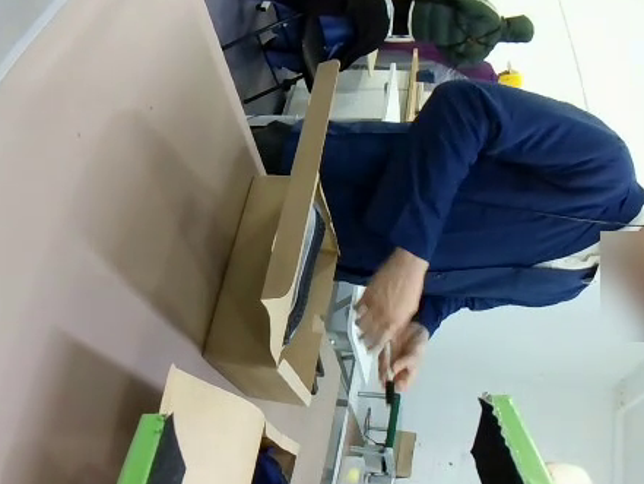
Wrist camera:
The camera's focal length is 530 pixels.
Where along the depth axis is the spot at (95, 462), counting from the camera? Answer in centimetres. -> 36.4 cm
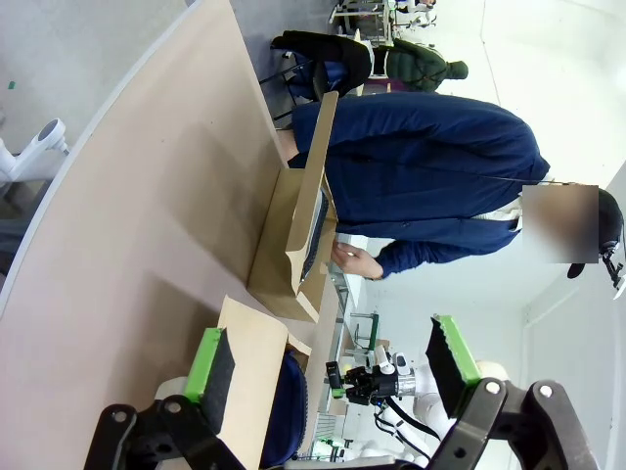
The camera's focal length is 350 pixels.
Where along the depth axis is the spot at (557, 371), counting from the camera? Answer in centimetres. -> 262.4 cm
